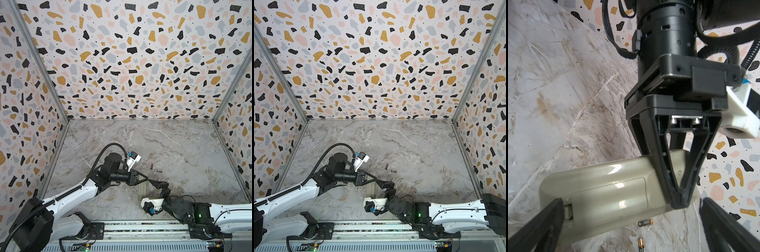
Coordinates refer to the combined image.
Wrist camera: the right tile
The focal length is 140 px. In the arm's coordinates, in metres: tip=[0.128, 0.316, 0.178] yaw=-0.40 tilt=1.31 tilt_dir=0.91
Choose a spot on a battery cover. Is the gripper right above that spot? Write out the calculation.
Battery cover: pixel (609, 196)
Where the gripper would land: (615, 210)
Gap right in the picture ≈ -0.008 m
Gap up in the picture ≈ 0.008 m
Picture right, in the arm's axes = (cos(yaw), sin(yaw)) = (cos(-0.40), sin(-0.40)) = (0.921, -0.389)
Picture up, in the arm's axes = (-sin(yaw), cos(yaw)) = (0.389, 0.921)
Move = gap right × picture right + gap up × picture up = -0.008 × (0.921, -0.389) + 0.008 × (0.389, 0.921) = (-0.004, 0.010) m
New position = tip + move = (0.128, 0.316) + (-0.004, 0.010) = (0.124, 0.326) m
Length of the move = √((-0.004)² + 0.010²) = 0.011 m
Lined up (within 0.02 m)? 0.011 < 0.02, so yes
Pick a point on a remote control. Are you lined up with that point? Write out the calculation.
Remote control: pixel (609, 172)
Where the gripper would land: (615, 210)
Gap right in the picture ≈ -0.012 m
Gap up in the picture ≈ 0.022 m
Picture right, in the arm's axes = (cos(yaw), sin(yaw)) = (cos(-0.40), sin(-0.40)) = (0.921, -0.389)
Picture up, in the arm's axes = (-sin(yaw), cos(yaw)) = (0.389, 0.921)
Move = gap right × picture right + gap up × picture up = -0.012 × (0.921, -0.389) + 0.022 × (0.389, 0.921) = (-0.002, 0.025) m
New position = tip + move = (0.128, 0.316) + (-0.002, 0.025) = (0.126, 0.341) m
Length of the move = √((-0.002)² + 0.025²) = 0.025 m
Lined up (within 0.02 m)? 0.025 ≥ 0.02, so no
